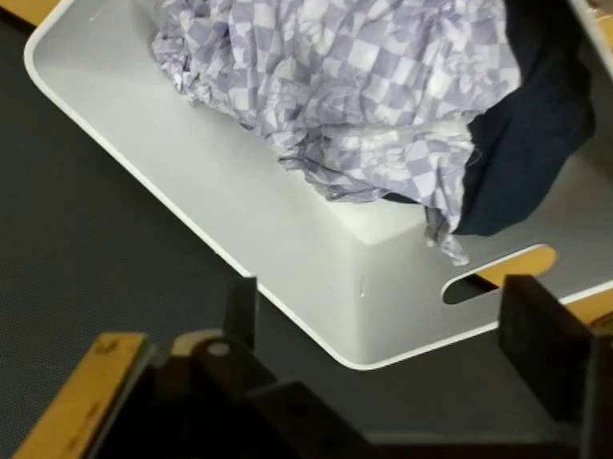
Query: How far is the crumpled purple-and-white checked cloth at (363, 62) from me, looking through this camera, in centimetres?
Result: 35.9 centimetres.
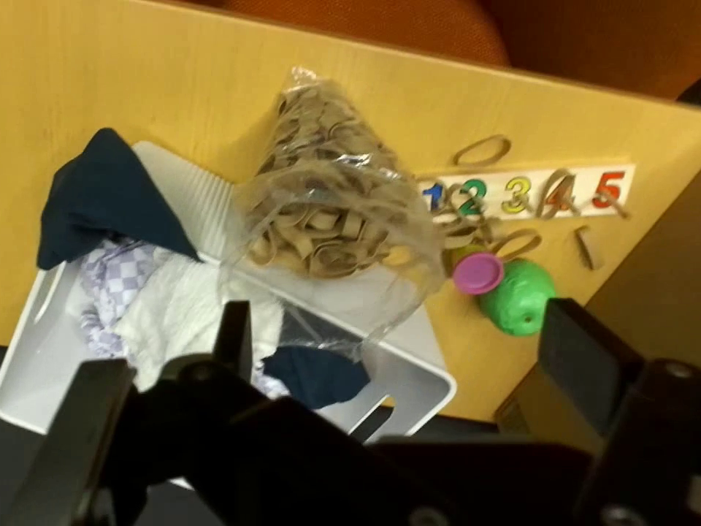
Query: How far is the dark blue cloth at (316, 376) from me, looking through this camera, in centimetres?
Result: 50.9 centimetres.
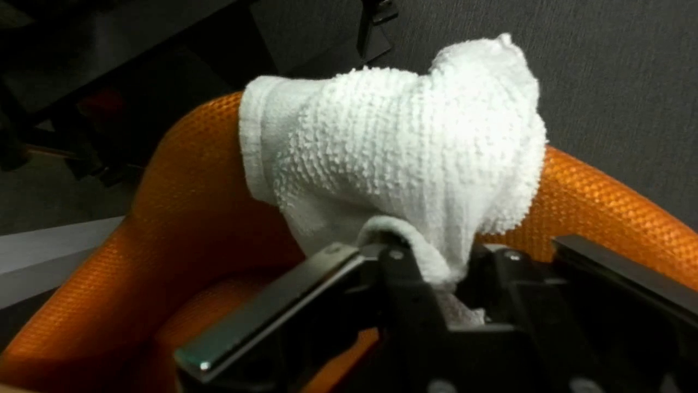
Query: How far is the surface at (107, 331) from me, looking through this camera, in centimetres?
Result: 41.3 centimetres.
